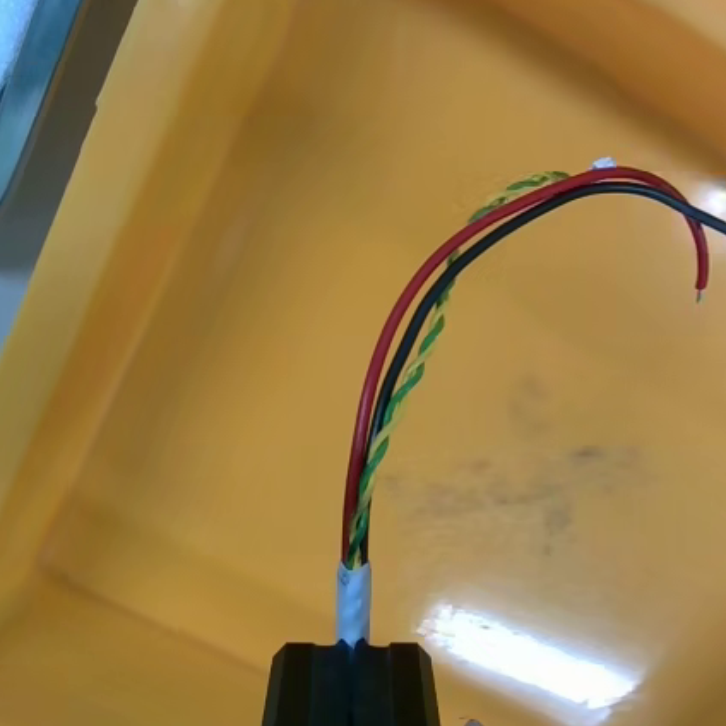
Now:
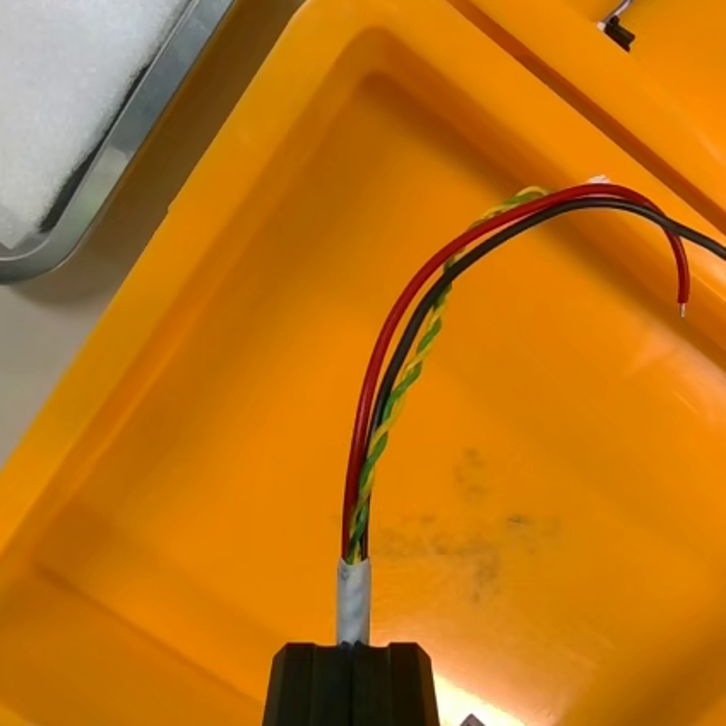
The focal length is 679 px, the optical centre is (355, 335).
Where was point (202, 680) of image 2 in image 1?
[247, 675]
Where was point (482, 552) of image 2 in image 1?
[548, 497]
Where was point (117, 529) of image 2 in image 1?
[124, 521]
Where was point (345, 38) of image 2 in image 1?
out of view
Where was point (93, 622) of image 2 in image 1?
[114, 626]
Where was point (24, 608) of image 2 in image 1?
[33, 621]
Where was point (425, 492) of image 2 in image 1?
[474, 435]
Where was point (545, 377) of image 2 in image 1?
[604, 279]
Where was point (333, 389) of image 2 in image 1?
[348, 327]
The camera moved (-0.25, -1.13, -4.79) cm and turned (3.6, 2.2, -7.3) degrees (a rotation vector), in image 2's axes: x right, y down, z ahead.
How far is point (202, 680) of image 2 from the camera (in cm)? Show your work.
Match in image 1: (247, 675)
Lens distortion: small
Corrected for the turn = (247, 675) rotated by (-3.6, -2.2, 7.3) degrees = (169, 714)
Parallax in y = 714 - 680 = 34 px
Pixels from centre = 714 - 335 = 379 px
Depth = (focal length * move down - pixels from centre * move ahead) / parallax = (679 * (-1.13) - 379 * (-4.79)) / 34 = (-767.27 - (-1815.41)) / 34 = 1048.14 / 34 = 30.8 cm
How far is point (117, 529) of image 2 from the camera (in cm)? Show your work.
Match in image 1: (124, 521)
Lens distortion: small
Corrected for the turn = (124, 521) rotated by (-3.6, -2.2, 7.3) degrees = (65, 537)
Parallax in x = 65 - 117 = -52 px
Pixels from centre = 65 - 355 = -290 px
Depth = (focal length * move right - pixels from centre * move ahead) / parallax = (679 * (-0.25) - (-290) * (-4.79)) / (-52) = (-169.75 - 1389.1) / (-52) = -1558.85 / (-52) = 30.0 cm
